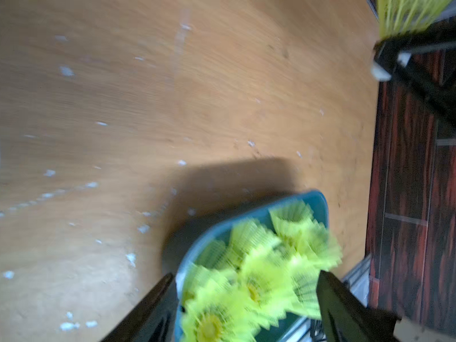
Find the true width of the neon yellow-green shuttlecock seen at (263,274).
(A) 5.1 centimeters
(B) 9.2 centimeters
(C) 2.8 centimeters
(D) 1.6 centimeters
(A) 5.1 centimeters

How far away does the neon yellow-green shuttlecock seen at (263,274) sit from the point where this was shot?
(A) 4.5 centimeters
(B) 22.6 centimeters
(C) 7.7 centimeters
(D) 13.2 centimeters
(B) 22.6 centimeters

